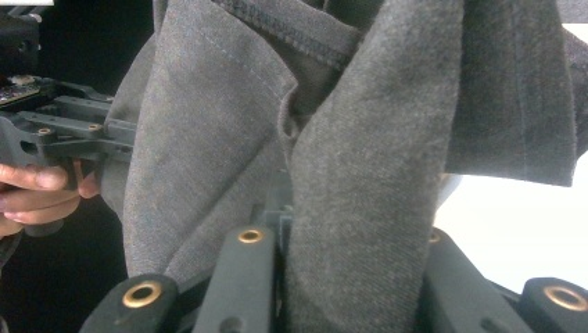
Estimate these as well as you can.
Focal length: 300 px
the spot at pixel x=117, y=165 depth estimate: 186 mm
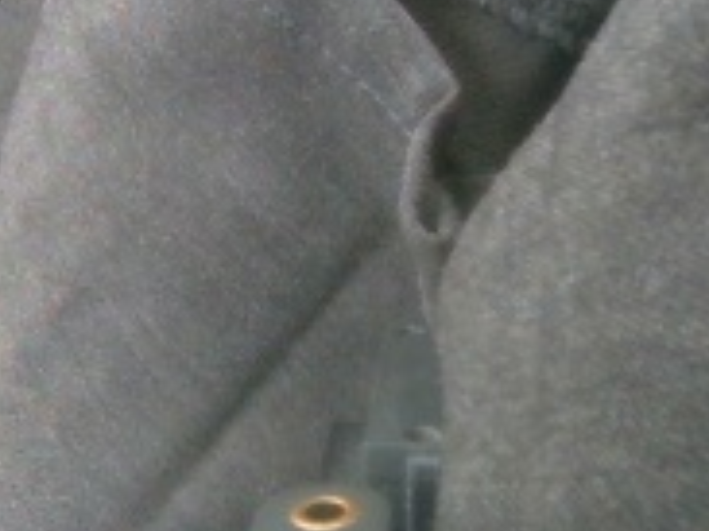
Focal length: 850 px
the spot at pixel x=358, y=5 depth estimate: 99 mm
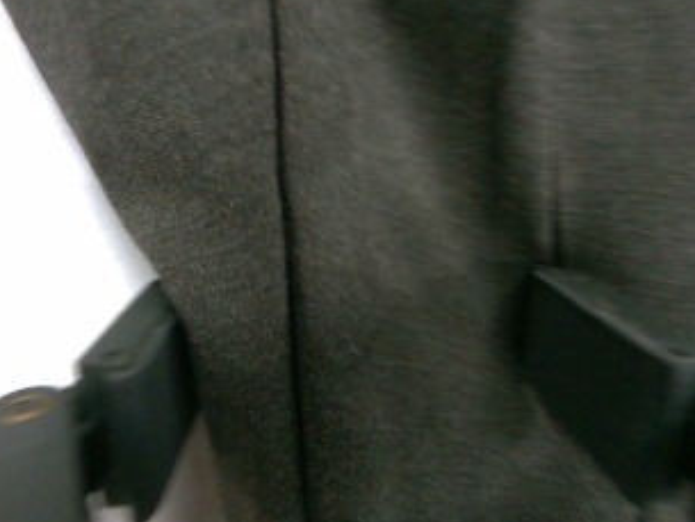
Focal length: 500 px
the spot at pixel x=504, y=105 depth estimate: 96 mm
